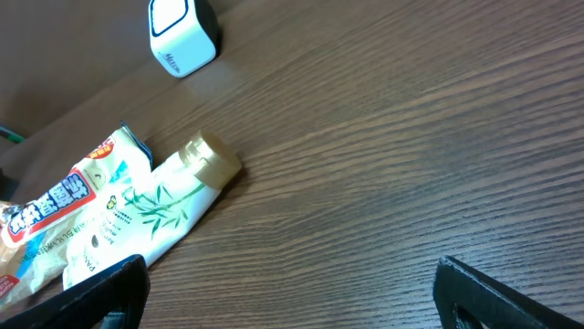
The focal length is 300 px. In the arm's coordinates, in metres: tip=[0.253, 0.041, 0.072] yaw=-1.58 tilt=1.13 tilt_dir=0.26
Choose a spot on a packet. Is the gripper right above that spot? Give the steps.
Packet: pixel (41, 223)
Spot straight below the gripper: (367, 314)
Gap right in the picture ≈ -0.310 m
Gap up in the picture ≈ 0.096 m
Picture right, in the arm's axes = (cos(yaw), sin(yaw)) = (cos(-1.58), sin(-1.58)) = (-0.009, -1.000)
Picture up, in the arm's axes = (-sin(yaw), cos(yaw)) = (1.000, -0.009)
Move = gap right × picture right + gap up × picture up = -0.310 × (-0.009, -1.000) + 0.096 × (1.000, -0.009) = (0.099, 0.309) m
Target = tip + move = (0.253, 0.041) + (0.099, 0.309) = (0.352, 0.350) m
Distance to move = √(0.099² + 0.309²) = 0.324 m
Lined up (within 0.02 m)? 0.324 ≥ 0.02, so no
